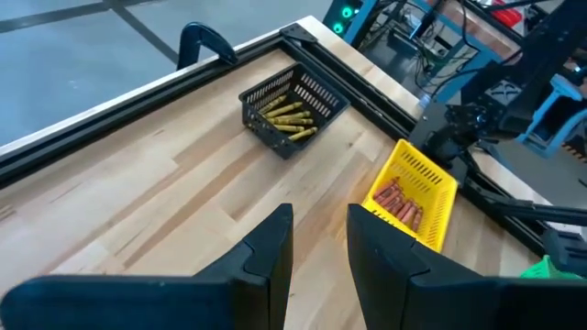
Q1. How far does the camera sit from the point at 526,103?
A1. Around 16.6 in.

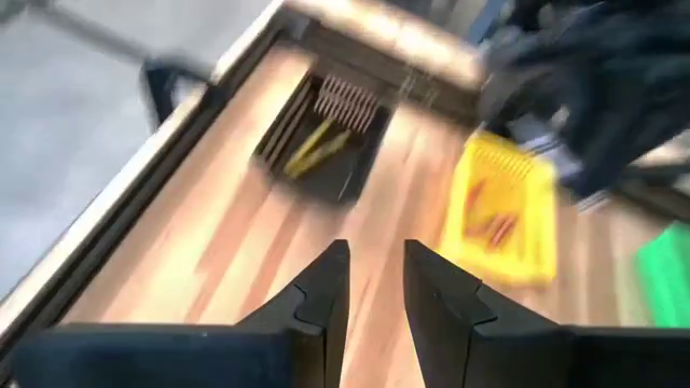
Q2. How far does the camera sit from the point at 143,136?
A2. Around 51.7 in.

